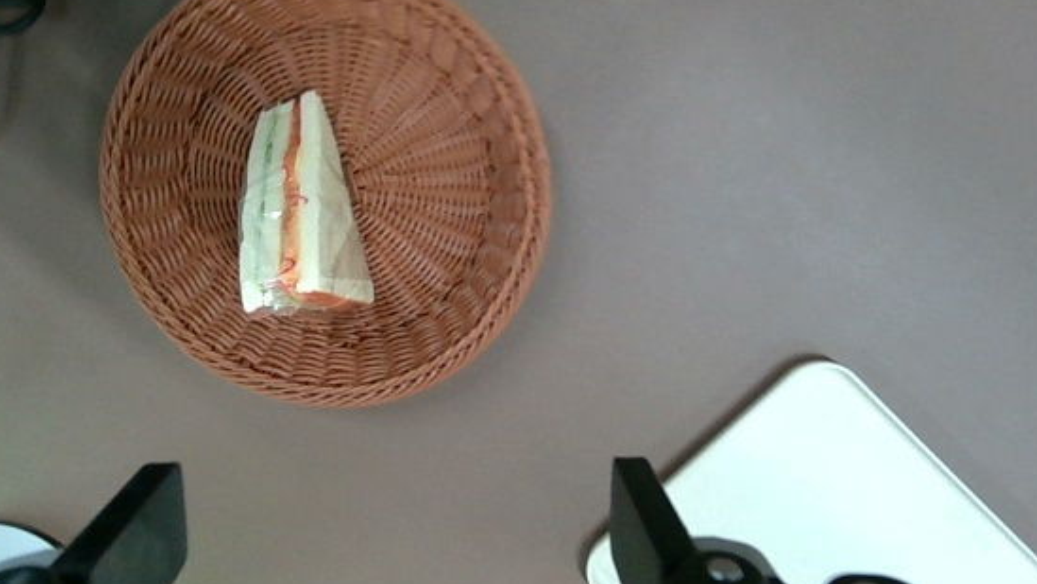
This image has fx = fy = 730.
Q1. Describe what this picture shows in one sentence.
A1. A wrapped sandwich lies in a round brown woven basket on a grey surface, with a white flat object with rounded corners at the lower right and black gripper fingers at the bottom edge.

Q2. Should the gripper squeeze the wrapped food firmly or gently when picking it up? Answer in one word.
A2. Gently

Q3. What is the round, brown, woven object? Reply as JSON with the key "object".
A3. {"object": "basket"}

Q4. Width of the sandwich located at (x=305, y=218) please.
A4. 7.4 cm

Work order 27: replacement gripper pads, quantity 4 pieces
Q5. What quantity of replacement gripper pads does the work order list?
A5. 4 pieces

